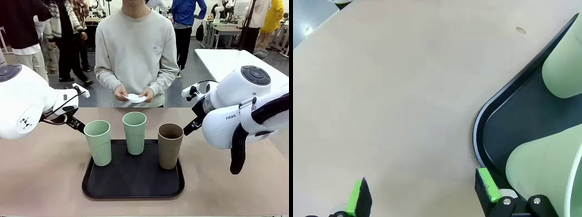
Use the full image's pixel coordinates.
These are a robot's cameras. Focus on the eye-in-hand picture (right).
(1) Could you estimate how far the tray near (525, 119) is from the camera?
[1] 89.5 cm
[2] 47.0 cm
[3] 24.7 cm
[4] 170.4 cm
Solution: [3]
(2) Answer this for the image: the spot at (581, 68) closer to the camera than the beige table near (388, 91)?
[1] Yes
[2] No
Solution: [1]
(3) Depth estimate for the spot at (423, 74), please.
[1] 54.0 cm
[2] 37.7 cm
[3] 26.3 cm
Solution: [3]
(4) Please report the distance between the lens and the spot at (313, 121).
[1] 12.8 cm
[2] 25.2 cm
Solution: [2]
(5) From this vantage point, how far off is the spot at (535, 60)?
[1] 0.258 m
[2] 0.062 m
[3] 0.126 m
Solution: [1]
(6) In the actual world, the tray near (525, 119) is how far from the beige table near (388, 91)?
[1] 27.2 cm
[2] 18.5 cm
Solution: [2]
